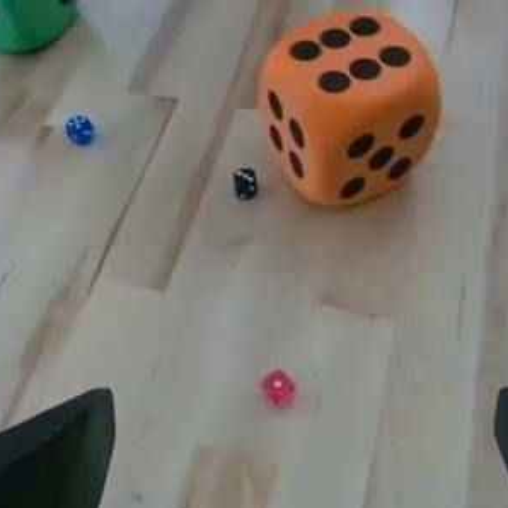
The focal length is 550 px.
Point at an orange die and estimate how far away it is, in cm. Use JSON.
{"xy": [348, 106], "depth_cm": 27.8}
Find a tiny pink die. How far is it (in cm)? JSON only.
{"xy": [280, 391], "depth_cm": 27.7}
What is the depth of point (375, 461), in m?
0.271
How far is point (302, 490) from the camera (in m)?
0.266
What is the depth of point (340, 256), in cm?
32.7
